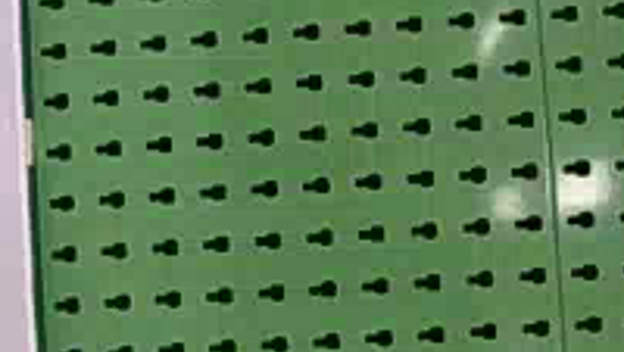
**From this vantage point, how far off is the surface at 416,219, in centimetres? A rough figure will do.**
Around 60 centimetres.

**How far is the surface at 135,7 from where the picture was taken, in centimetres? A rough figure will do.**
Around 64 centimetres.

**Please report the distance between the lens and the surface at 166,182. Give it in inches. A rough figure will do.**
Around 24 inches.

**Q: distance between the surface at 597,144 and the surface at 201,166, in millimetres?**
Around 358 millimetres.

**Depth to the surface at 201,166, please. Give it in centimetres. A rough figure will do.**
Around 62 centimetres.

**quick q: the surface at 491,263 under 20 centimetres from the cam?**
Nope.

